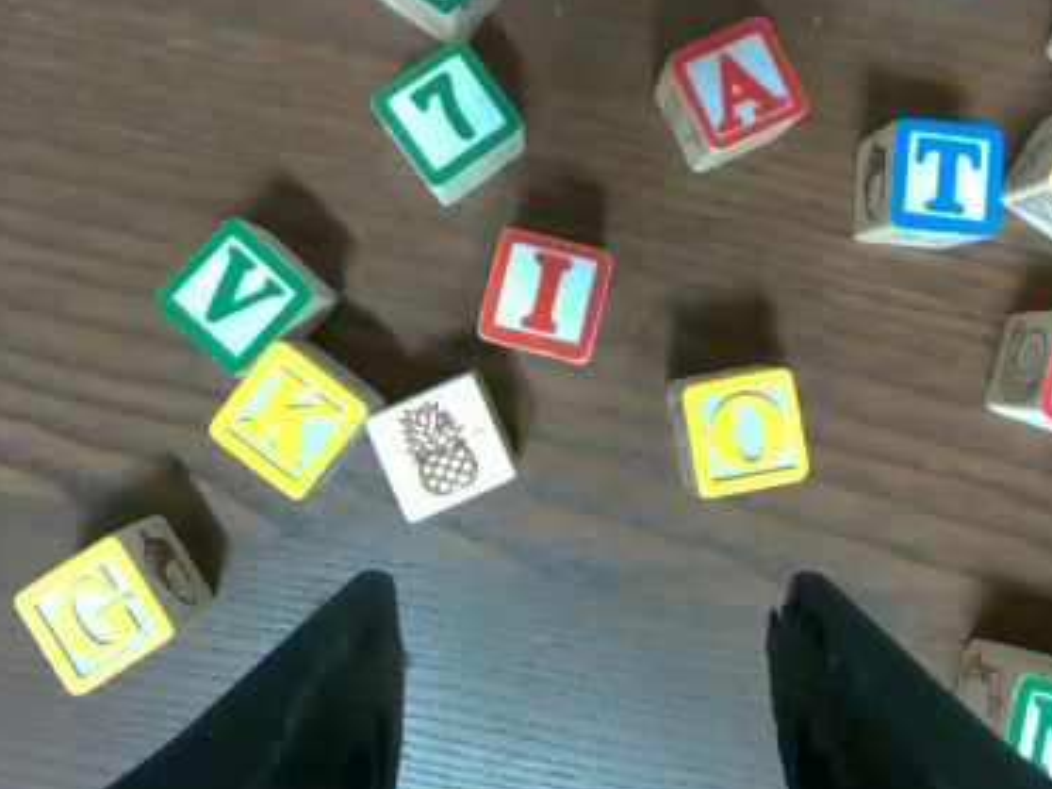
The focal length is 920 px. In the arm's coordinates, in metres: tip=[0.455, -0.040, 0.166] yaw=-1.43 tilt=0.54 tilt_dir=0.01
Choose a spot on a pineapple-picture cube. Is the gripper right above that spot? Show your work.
Pineapple-picture cube: at (439, 436)
Where the gripper would land: (531, 466)
Offset right in the picture: about -0.024 m
Offset up in the picture: about 0.010 m
Picture right, in the arm's axes = (cos(yaw), sin(yaw)) = (cos(-1.43), sin(-1.43)) = (0.140, -0.990)
Picture up, in the arm's axes = (-sin(yaw), cos(yaw)) = (0.990, 0.140)
Move = offset right * picture right + offset up * picture up = -0.024 * (0.140, -0.990) + 0.010 * (0.990, 0.140) = (0.007, 0.025) m
Goal = tip + move = (0.455, -0.040) + (0.007, 0.025) = (0.462, -0.015) m
Distance to move = sqrt(0.007^2 + 0.025^2) = 0.026 m
Lined up (within 0.02 m)? 0.026 >= 0.02, so no
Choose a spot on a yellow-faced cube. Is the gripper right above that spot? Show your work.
Yellow-faced cube: at (739, 436)
Where the gripper would land: (531, 466)
Offset right in the picture: about 0.053 m
Offset up in the picture: about 0.011 m
Picture right, in the arm's axes = (cos(yaw), sin(yaw)) = (cos(-1.43), sin(-1.43)) = (0.140, -0.990)
Picture up, in the arm's axes = (-sin(yaw), cos(yaw)) = (0.990, 0.140)
Move = offset right * picture right + offset up * picture up = 0.053 * (0.140, -0.990) + 0.011 * (0.990, 0.140) = (0.018, -0.051) m
Goal = tip + move = (0.455, -0.040) + (0.018, -0.051) = (0.473, -0.091) m
Distance to move = sqrt(0.018^2 + (-0.051)^2) = 0.054 m
Lined up (within 0.02 m)? 0.054 >= 0.02, so no
